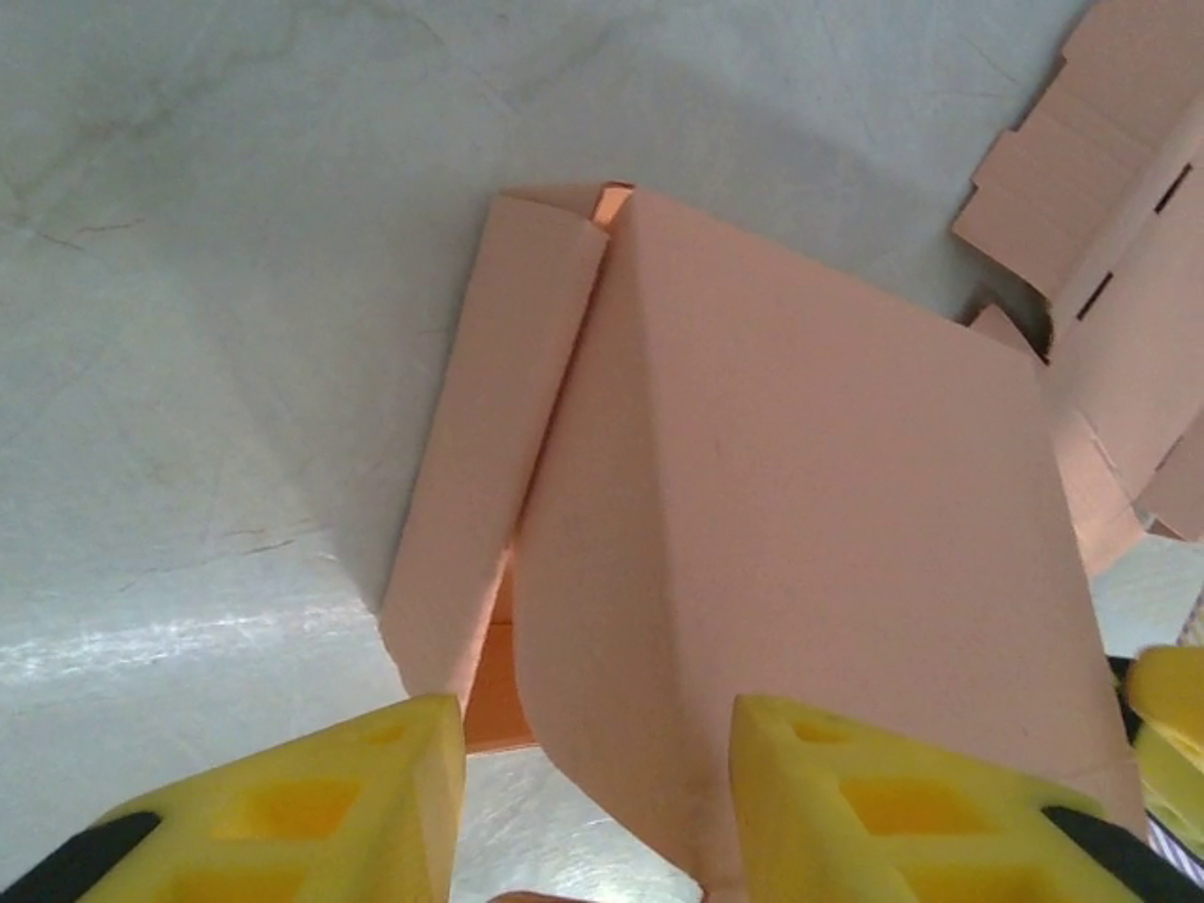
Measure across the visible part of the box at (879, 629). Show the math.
True span: about 17.6 cm
Edges: (430, 436), (1124, 734)
Span in pixels = sqrt((1124 - 430)^2 + (734 - 436)^2) = 755 px
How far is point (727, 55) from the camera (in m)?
0.166
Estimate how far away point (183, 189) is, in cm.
12.3
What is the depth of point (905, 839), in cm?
5.9
